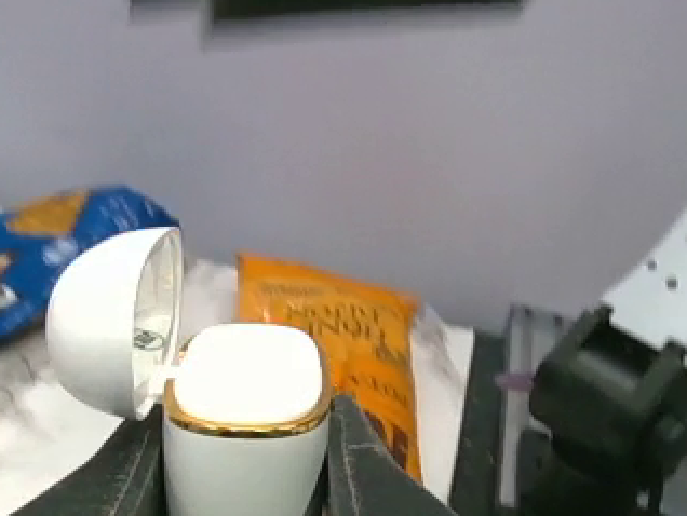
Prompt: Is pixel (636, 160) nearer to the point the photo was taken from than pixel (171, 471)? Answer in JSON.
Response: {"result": false}

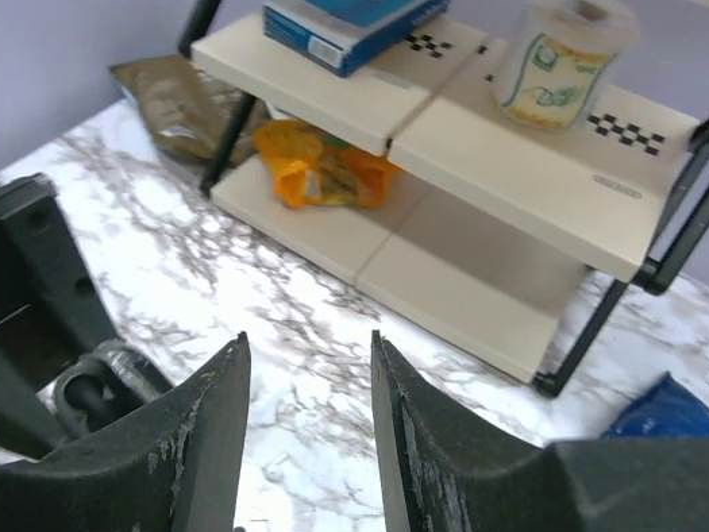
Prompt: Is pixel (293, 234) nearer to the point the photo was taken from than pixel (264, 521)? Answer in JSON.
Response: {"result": false}

